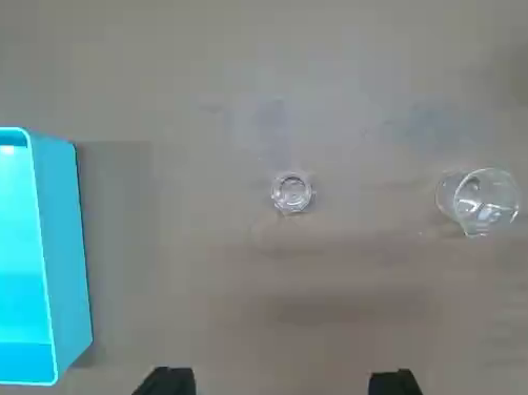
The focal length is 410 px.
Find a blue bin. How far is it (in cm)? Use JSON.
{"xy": [31, 313], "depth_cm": 60.5}
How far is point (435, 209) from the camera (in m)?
0.567
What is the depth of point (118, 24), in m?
0.526
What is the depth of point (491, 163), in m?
0.553
